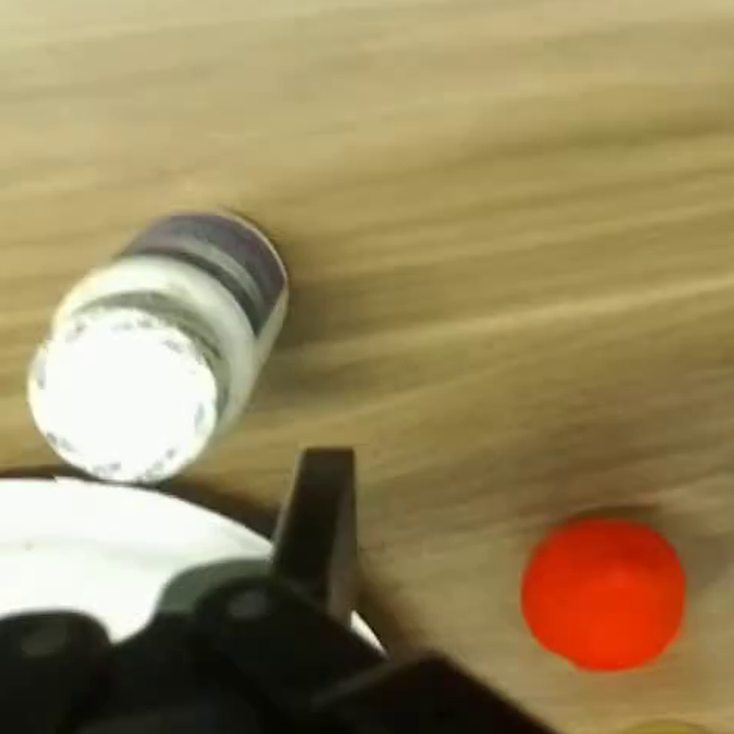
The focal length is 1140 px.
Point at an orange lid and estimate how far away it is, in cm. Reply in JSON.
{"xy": [605, 573], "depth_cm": 29.7}
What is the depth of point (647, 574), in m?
0.297
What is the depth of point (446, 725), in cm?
9.0
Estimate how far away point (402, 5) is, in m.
0.290
